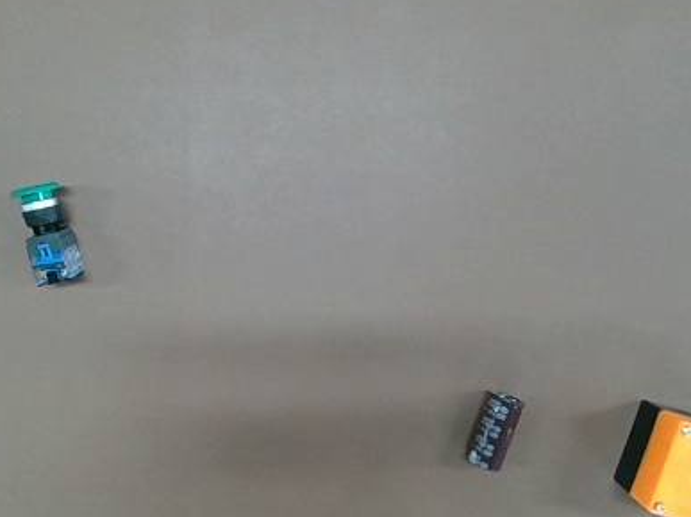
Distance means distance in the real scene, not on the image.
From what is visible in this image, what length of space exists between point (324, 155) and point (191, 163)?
0.108 metres

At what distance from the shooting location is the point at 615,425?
59.8 centimetres

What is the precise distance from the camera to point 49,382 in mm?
568

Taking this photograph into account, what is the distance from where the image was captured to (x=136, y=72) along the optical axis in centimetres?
55.5

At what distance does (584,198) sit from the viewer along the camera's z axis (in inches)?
22.94

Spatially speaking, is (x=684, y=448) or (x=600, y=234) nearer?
(x=684, y=448)

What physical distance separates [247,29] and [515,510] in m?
0.464

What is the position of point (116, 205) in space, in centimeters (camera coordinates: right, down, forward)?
(-18.9, -4.3, 56.2)

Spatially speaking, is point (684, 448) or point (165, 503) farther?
point (165, 503)

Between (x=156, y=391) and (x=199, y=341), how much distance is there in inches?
2.26

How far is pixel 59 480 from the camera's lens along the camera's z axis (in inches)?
22.61

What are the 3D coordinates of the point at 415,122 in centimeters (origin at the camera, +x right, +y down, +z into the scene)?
(5.5, -11.0, 57.1)

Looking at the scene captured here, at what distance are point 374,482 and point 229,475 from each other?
0.410 ft

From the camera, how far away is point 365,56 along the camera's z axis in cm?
56.5

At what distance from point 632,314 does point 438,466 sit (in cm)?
20.7

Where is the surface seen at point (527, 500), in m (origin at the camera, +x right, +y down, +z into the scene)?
(0.157, 0.210, 0.598)

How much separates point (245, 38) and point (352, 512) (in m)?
0.408

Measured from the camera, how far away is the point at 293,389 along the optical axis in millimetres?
580

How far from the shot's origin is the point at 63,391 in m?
0.570

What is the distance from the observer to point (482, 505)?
59.6 cm
